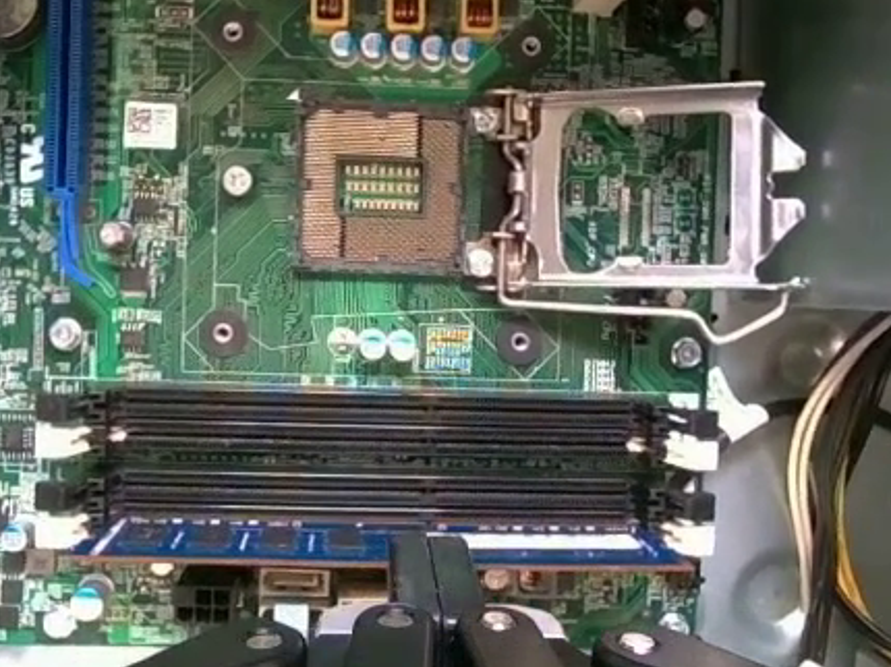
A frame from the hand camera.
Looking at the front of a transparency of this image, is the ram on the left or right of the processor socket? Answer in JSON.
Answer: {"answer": "left"}
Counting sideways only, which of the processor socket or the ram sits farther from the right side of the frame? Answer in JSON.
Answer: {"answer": "the ram"}
